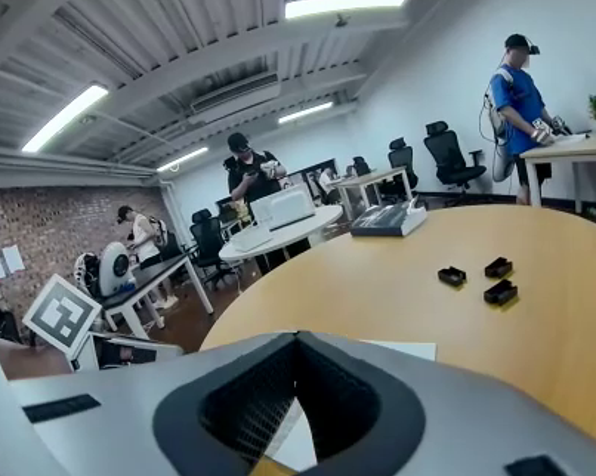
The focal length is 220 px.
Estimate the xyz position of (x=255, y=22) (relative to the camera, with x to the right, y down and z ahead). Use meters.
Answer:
(-0.497, -2.475, 1.915)

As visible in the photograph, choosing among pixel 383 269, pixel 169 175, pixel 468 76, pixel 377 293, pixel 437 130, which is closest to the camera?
pixel 377 293

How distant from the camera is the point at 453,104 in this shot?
93.07 inches

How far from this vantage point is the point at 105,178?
335.9 cm

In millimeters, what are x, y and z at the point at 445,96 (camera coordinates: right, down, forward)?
(2051, -1920, 2412)

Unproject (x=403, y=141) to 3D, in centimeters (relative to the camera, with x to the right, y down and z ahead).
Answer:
(177.9, -161.9, 336.8)

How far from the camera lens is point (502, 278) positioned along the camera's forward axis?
331mm

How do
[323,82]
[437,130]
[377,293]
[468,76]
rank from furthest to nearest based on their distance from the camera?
[323,82], [437,130], [468,76], [377,293]

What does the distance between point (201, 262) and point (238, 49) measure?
2899 millimetres

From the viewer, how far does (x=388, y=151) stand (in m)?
4.52

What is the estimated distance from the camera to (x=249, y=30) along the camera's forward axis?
6.593ft

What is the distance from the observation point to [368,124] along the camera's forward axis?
15.662ft

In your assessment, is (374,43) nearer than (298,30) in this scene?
No

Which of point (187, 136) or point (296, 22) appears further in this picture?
point (187, 136)

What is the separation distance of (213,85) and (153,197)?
3.26 meters

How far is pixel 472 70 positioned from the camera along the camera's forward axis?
5.943 feet

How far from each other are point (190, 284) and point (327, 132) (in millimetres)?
4395

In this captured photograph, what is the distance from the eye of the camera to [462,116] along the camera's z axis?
2326 millimetres

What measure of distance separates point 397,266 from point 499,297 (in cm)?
27.3

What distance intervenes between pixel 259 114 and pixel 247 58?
2.40 meters

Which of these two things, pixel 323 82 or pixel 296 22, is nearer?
pixel 296 22

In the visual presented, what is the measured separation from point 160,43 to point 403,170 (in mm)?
3454

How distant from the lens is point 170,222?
5.04 meters
